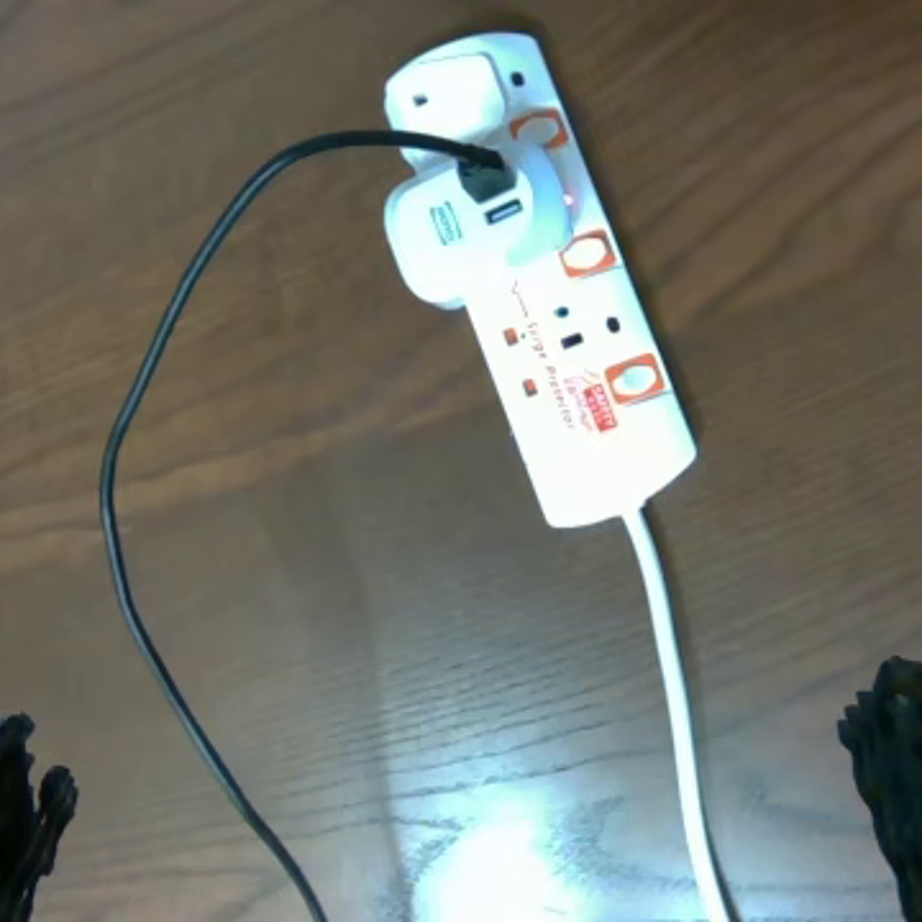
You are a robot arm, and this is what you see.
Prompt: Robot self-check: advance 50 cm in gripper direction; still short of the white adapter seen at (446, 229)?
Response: no

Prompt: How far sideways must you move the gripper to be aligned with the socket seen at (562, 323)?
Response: 5.9 cm right

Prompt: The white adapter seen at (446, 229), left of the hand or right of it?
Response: right

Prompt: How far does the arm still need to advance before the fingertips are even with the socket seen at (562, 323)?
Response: approx. 25.7 cm

